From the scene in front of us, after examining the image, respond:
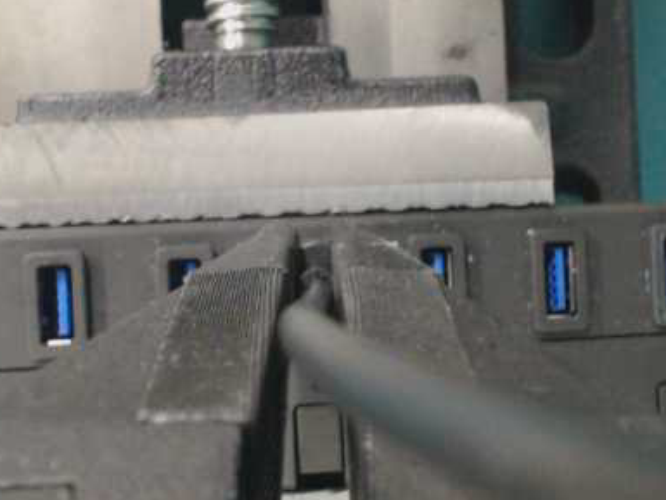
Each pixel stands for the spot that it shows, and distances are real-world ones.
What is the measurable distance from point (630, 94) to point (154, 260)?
10.9cm

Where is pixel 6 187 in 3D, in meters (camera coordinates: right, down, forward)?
(-0.053, -0.010, 0.183)

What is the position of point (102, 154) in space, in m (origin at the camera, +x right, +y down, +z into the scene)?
(-0.038, -0.016, 0.184)

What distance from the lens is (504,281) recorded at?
0.191m

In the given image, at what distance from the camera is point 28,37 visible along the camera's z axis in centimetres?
20.2

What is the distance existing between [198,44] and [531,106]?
59 mm

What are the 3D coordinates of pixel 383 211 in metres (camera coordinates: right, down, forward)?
(0.009, -0.006, 0.191)

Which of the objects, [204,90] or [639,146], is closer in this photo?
[204,90]

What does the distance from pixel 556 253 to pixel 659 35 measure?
0.081 metres

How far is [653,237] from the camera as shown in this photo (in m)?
0.193

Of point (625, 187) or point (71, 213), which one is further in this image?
point (625, 187)

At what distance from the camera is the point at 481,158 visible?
7.48 inches

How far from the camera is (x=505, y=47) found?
0.218 m

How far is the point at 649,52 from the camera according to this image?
0.810ft

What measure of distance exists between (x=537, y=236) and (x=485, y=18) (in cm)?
4.6

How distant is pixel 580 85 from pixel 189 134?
3.57 inches

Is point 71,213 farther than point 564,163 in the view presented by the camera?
No

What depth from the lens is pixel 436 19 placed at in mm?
209

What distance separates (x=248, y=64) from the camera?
0.624 ft

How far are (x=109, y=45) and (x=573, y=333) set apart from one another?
0.096 m

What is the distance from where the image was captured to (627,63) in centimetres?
23.6
